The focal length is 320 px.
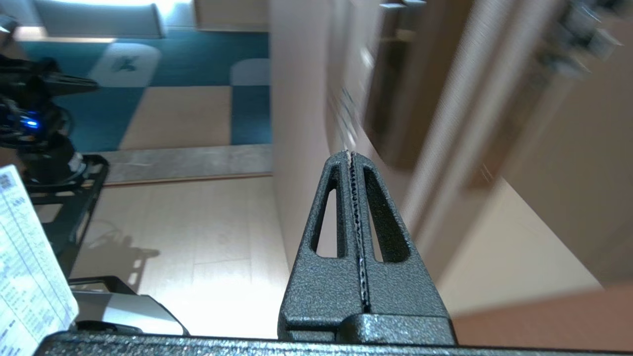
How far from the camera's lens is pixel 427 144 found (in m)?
0.218

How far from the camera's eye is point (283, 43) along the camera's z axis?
809mm

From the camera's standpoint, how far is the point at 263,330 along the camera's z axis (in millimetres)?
974

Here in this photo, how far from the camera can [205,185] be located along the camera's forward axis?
4.658 ft

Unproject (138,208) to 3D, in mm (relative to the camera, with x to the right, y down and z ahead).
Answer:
(-733, 124, 1298)

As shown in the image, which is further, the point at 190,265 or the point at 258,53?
the point at 258,53

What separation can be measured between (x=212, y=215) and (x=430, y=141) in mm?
1208

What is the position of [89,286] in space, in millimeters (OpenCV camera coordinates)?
(-603, 286, 834)

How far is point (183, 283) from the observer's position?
1074 millimetres

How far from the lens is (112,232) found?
1206 millimetres

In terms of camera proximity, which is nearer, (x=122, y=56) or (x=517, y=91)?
(x=517, y=91)

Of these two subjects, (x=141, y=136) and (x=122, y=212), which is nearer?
(x=122, y=212)

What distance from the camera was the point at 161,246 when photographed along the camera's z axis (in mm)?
1175

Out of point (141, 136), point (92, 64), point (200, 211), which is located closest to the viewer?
point (200, 211)

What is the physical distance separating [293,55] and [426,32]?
54.5 cm

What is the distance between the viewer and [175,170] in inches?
57.80

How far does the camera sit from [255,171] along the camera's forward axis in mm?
1504

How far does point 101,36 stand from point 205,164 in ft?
6.459

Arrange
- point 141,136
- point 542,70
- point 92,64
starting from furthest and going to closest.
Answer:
point 92,64 → point 141,136 → point 542,70

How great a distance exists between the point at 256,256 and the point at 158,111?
118.6 cm

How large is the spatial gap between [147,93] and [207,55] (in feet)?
2.312

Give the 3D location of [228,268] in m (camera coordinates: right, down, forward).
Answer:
(-0.318, 0.319, 1.124)

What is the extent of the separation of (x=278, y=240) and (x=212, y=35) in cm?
236.0
